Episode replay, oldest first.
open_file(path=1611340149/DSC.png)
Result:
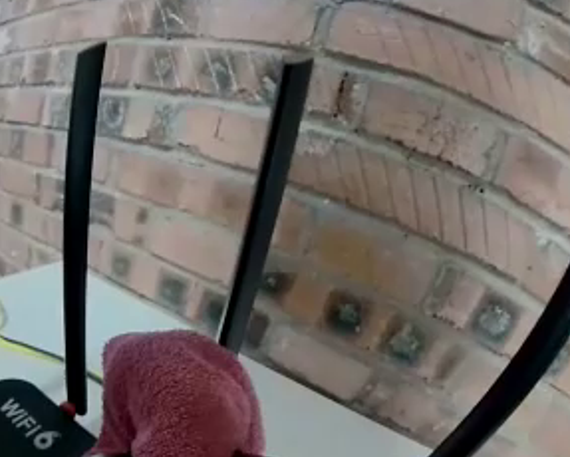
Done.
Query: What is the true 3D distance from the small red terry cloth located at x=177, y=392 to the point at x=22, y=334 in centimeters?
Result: 24.2 centimetres
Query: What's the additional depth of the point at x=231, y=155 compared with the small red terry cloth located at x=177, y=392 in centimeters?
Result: 22.6 centimetres
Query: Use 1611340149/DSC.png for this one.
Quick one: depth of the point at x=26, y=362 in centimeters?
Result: 16.9 centimetres
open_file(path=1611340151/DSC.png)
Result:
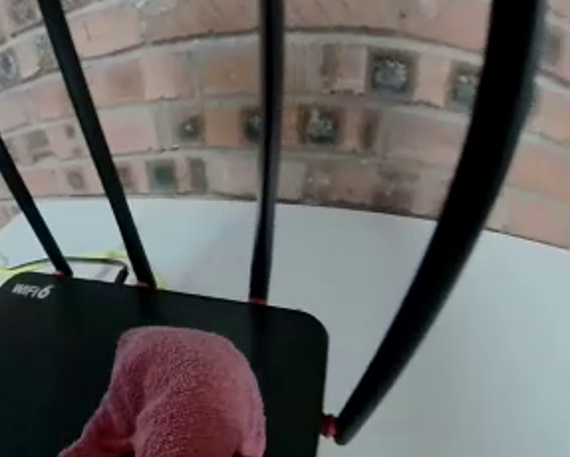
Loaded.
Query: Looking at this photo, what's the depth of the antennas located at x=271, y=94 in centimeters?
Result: 13.0 centimetres
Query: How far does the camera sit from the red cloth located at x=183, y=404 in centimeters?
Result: 7.8 centimetres
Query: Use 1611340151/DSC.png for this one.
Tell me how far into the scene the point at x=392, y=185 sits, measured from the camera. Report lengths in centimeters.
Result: 36.1 centimetres
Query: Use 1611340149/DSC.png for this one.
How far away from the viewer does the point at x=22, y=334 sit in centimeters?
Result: 19.6 centimetres
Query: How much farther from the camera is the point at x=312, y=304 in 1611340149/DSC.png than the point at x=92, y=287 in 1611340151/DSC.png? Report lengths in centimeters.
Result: 12.5 centimetres
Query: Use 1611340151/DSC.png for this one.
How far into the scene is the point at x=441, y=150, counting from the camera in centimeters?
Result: 33.3 centimetres
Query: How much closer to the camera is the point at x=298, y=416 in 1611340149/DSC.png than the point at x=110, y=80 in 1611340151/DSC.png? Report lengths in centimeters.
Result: 5.6 centimetres
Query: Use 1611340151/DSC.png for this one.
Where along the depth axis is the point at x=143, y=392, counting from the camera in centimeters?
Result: 8.2 centimetres
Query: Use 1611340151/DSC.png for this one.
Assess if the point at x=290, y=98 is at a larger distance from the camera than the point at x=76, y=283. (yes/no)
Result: Yes
